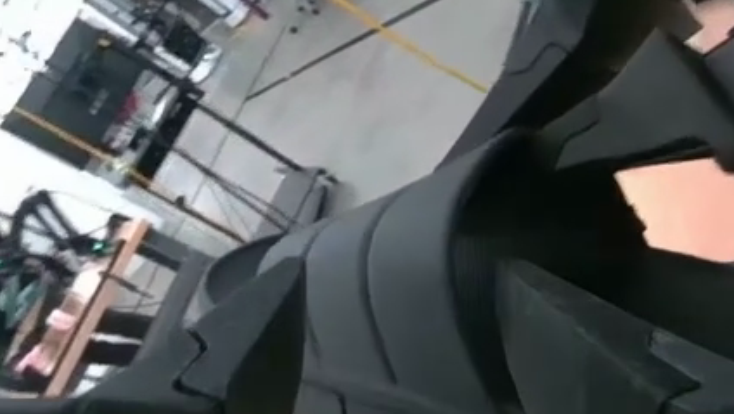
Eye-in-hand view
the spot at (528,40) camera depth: 0.13 meters
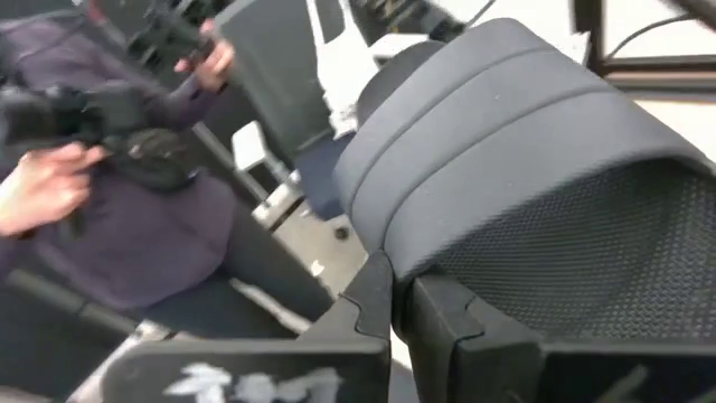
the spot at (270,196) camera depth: 2.63 meters
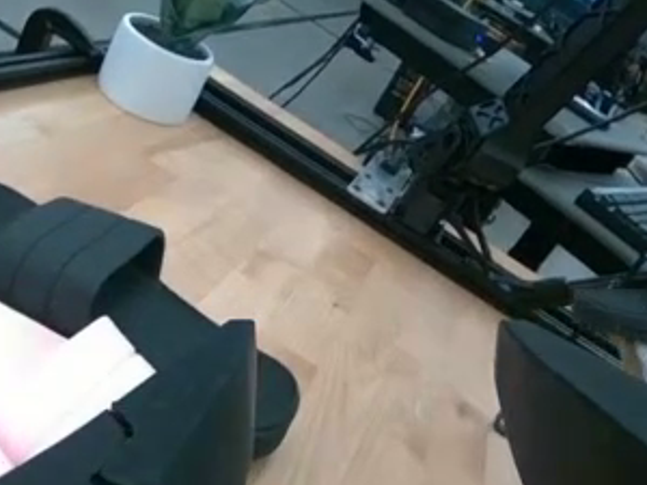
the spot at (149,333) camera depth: 0.39 meters
